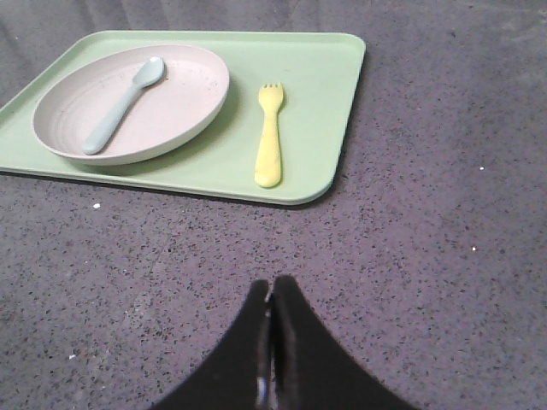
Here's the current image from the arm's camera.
Estimate how far from the lens point column 41, row 396 is. Answer: Close to 25.3 centimetres.
Of point column 296, row 115 and point column 359, row 279, which is a longer way from the camera? Answer: My answer is point column 296, row 115.
What's the z-distance of point column 402, row 363 from the camera? Answer: Its depth is about 24.1 centimetres.
depth from camera for point column 279, row 132 Answer: 39.6 centimetres from the camera.
Range to point column 524, row 172? Answer: 32.9 centimetres or so.
i need the depth for point column 268, row 187 Answer: Roughly 34.7 centimetres from the viewpoint.
